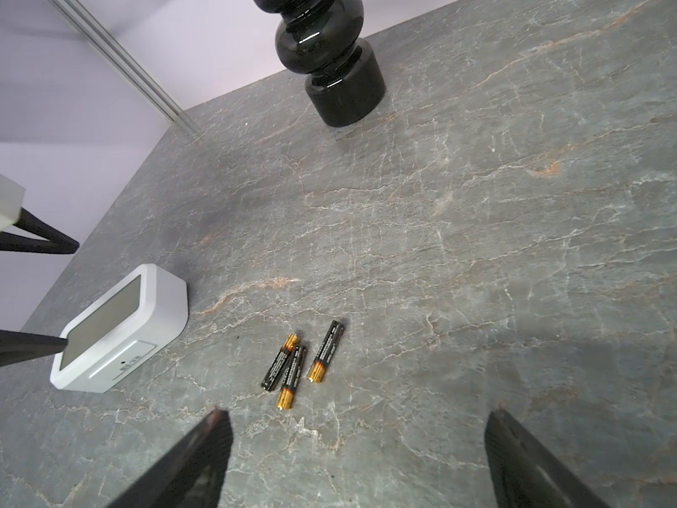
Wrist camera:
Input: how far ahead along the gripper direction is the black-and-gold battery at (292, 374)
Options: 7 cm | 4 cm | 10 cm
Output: 10 cm
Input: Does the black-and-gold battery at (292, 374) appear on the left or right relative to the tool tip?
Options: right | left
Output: left
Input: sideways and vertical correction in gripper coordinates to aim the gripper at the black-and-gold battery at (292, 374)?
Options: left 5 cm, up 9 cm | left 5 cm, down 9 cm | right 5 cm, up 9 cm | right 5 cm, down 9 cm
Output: left 5 cm, down 9 cm
